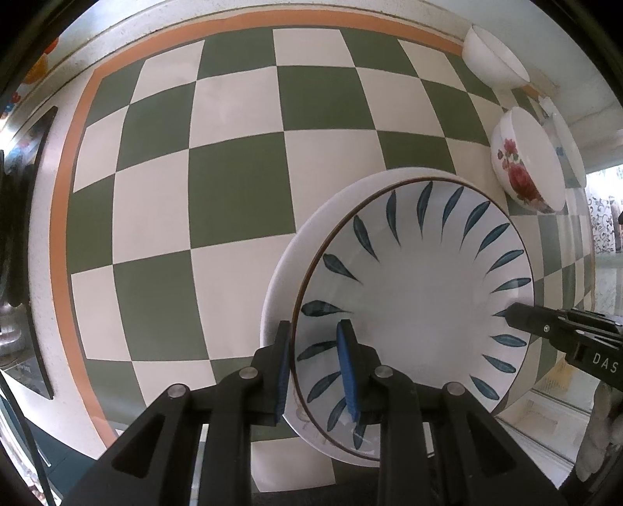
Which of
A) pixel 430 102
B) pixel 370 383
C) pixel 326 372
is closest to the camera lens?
pixel 370 383

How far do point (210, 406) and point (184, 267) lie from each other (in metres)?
0.115

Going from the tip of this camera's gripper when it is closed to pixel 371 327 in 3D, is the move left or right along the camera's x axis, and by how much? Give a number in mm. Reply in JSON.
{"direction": "right", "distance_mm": 36}

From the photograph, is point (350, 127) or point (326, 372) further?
point (350, 127)

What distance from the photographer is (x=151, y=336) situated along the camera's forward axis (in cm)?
14.7

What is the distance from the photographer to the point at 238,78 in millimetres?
158

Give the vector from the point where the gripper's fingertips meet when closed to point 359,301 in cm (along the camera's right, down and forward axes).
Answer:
(2.8, -1.3, 0.6)

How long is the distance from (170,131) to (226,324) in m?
0.165

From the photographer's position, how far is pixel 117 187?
14.6 centimetres

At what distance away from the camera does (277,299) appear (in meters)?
0.118

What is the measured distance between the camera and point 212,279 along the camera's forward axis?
15.4cm

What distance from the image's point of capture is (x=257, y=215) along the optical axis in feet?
0.520

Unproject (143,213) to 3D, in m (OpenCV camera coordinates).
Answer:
(-0.132, -0.039, 0.149)

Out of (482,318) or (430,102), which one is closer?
(482,318)

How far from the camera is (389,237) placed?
0.136m

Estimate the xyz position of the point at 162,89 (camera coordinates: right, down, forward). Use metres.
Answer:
(-0.148, -0.170, 0.152)

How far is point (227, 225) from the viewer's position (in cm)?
15.6

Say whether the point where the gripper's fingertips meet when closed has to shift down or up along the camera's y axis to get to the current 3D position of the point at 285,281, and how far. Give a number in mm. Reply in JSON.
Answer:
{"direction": "up", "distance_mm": 26}

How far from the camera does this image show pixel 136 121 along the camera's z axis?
149 mm

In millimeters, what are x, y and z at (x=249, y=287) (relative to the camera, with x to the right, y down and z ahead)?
(-43, 16, 157)

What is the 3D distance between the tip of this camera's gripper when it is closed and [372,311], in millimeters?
37

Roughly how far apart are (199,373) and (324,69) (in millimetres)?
278

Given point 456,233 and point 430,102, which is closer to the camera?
point 456,233

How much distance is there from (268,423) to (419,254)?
5.13 inches

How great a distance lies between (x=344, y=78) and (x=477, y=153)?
5.95 inches

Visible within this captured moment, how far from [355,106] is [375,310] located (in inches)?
6.45

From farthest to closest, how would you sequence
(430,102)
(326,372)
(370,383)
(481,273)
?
(430,102)
(481,273)
(326,372)
(370,383)
